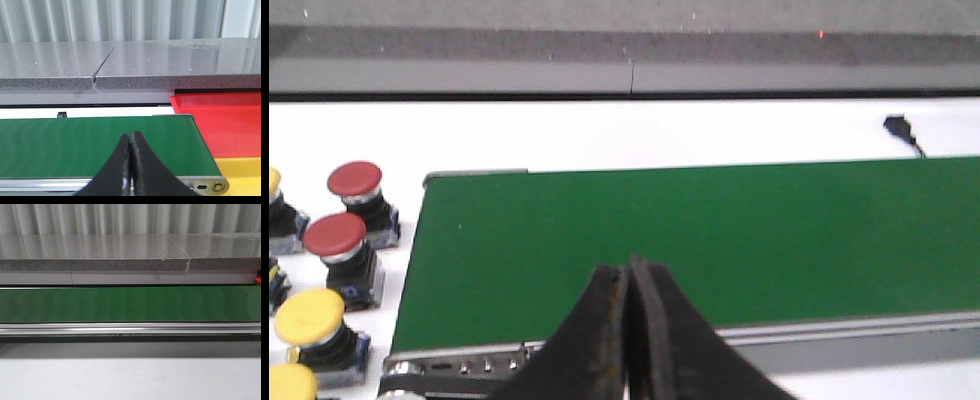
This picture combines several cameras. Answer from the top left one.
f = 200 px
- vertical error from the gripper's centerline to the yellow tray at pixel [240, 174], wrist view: Down by 158 mm
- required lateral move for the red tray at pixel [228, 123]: Right
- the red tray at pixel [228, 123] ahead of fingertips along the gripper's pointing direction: 306 mm
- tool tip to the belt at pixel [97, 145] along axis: 159 mm
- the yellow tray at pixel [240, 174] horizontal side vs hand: Right
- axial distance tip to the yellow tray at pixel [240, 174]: 150 mm
